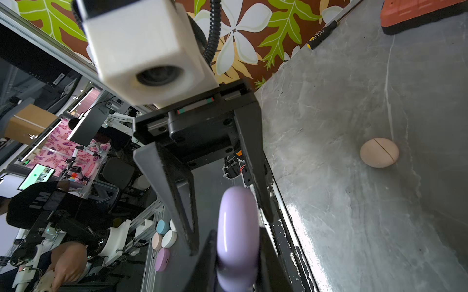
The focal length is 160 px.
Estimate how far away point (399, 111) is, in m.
0.298
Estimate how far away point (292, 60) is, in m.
0.579
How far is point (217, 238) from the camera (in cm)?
8.7
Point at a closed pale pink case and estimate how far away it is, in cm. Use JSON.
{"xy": [379, 152], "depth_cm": 27.3}
